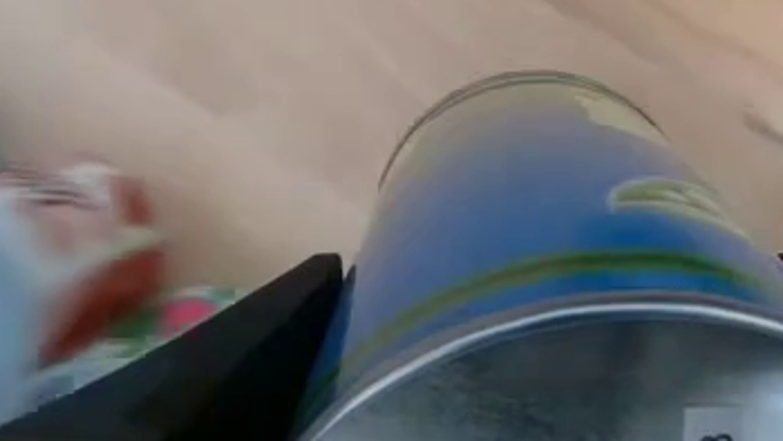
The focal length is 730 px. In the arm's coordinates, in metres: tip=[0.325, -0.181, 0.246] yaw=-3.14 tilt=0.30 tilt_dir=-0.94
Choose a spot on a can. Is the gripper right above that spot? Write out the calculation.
Can: at (571, 307)
Spot straight below the gripper: (569, 281)
Gap right in the picture ≈ 0.004 m
Gap up in the picture ≈ 0.013 m (measured parallel to the ground, though from here the point appears below the landing spot)
Picture right, in the arm's axes = (cos(yaw), sin(yaw)) = (cos(-3.14), sin(-3.14)) = (-1.000, -0.002)
Picture up, in the arm's axes = (-sin(yaw), cos(yaw)) = (0.002, -1.000)
Move = gap right × picture right + gap up × picture up = 0.004 × (-1.000, -0.002) + 0.013 × (0.002, -1.000) = (-0.004, -0.013) m
New position = tip + move = (0.325, -0.181) + (-0.004, -0.013) = (0.321, -0.194) m
Length of the move = √((-0.004)² + (-0.013)²) = 0.014 m
Lined up (within 0.02 m)? 0.014 < 0.02, so yes
